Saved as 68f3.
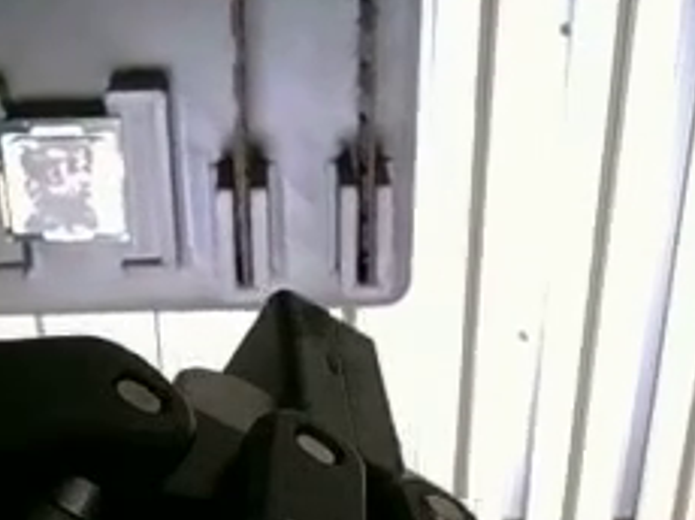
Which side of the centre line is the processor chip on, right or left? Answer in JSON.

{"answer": "left"}

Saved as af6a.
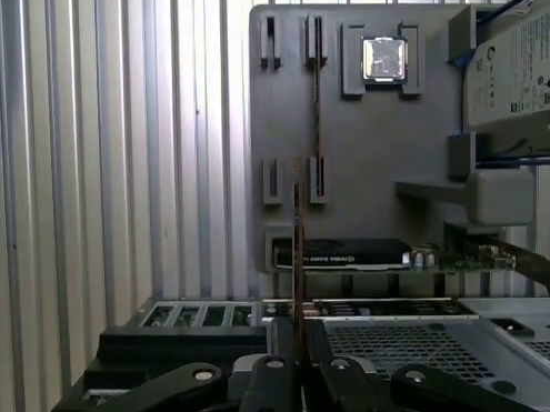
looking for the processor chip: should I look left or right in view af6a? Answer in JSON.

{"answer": "right"}

